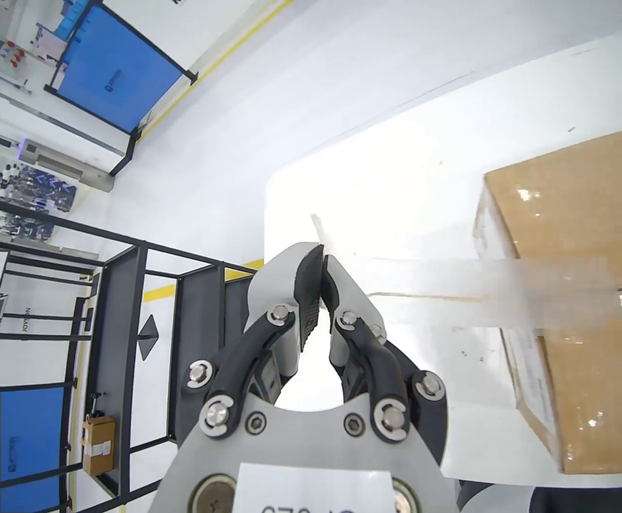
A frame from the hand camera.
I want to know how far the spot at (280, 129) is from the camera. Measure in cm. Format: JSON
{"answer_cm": 160}
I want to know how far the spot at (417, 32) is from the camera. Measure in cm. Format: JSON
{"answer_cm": 117}
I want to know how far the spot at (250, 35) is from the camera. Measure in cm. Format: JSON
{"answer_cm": 218}
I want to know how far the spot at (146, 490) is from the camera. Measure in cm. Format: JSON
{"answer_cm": 59}
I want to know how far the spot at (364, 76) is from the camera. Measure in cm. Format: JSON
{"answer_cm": 131}
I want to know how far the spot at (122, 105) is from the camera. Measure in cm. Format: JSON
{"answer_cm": 266}
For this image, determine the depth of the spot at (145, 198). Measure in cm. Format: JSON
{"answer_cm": 258}
